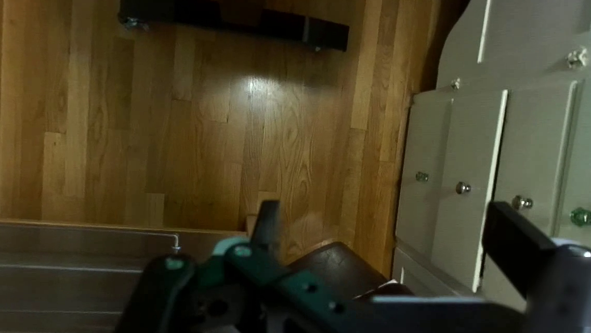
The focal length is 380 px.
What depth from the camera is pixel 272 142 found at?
4.033ft

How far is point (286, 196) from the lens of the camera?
1254mm

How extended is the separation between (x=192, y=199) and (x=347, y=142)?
1.747ft

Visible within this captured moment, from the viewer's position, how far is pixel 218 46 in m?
1.178

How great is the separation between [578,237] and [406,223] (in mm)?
640

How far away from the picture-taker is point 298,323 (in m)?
0.086

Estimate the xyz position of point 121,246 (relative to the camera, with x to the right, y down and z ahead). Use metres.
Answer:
(-0.376, 0.174, 0.839)

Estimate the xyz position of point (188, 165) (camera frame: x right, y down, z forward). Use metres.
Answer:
(-0.329, -0.003, 1.194)

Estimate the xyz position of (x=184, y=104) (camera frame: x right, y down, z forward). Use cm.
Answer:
(-33.6, -18.7, 117.7)

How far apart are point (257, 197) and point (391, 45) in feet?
2.178

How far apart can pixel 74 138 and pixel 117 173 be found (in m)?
0.154

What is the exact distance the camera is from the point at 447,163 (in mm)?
1021

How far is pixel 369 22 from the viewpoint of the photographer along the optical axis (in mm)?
1233

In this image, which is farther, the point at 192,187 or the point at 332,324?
the point at 192,187

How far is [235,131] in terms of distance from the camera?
1208 millimetres

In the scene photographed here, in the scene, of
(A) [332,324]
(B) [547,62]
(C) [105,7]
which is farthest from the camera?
(C) [105,7]

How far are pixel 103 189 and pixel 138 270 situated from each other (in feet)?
1.959

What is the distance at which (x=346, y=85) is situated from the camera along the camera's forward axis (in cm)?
124.4

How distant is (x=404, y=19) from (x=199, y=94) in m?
0.701

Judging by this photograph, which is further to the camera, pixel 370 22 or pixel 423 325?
pixel 370 22

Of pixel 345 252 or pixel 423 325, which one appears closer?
pixel 423 325

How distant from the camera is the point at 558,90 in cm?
69.0

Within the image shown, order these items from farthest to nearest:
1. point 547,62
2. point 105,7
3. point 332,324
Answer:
point 105,7
point 547,62
point 332,324
